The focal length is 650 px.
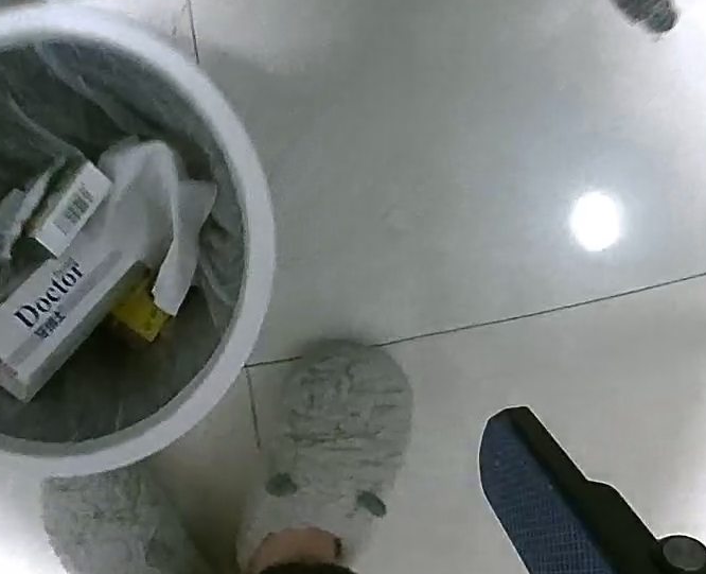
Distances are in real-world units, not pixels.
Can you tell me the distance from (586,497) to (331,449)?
47.4cm

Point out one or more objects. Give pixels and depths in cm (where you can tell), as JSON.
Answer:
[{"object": "yellow scrap", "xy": [143, 316]}, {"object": "smaller barcode box", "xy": [71, 207], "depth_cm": 38.5}]

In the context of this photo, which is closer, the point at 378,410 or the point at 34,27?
the point at 34,27

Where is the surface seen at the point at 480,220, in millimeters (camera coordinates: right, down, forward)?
(119, -59, 598)

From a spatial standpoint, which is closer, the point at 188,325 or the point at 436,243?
the point at 188,325

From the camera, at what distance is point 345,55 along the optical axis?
22.05 inches

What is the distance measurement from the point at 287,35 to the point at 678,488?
650 millimetres

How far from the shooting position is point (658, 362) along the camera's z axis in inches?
25.63

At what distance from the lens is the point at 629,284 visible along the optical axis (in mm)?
633

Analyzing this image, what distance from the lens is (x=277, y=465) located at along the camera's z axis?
55.8 centimetres

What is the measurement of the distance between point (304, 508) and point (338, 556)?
0.057 m

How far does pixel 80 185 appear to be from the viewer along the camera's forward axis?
0.388 m

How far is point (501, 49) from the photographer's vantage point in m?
0.582

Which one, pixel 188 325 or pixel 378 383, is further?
pixel 378 383

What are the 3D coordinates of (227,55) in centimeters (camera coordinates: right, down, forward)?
(-10.6, -20.2, 54.4)

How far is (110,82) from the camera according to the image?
342 millimetres

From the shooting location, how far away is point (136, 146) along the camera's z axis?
39.9 centimetres

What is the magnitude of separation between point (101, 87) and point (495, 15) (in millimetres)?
390
